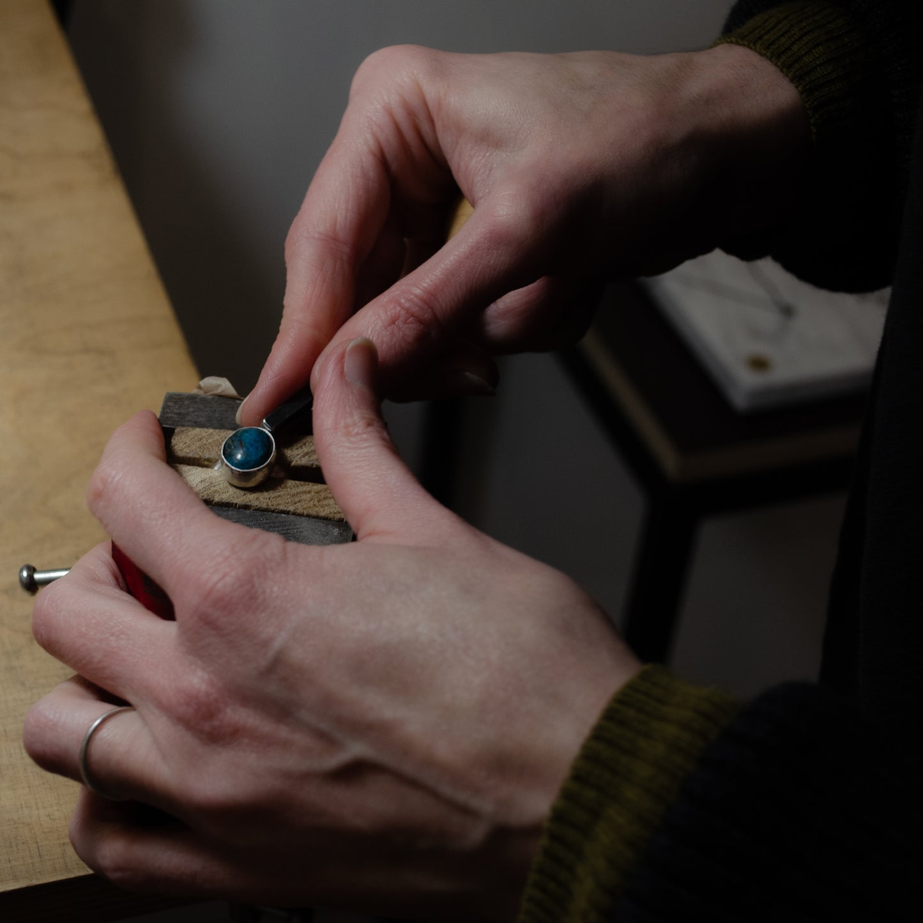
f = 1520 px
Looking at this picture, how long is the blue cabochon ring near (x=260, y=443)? It's about 2.7 cm long.
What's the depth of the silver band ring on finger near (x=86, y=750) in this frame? Roughly 30.4 cm from the viewpoint.
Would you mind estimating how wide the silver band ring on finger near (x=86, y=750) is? I'd estimate 1.7 cm.
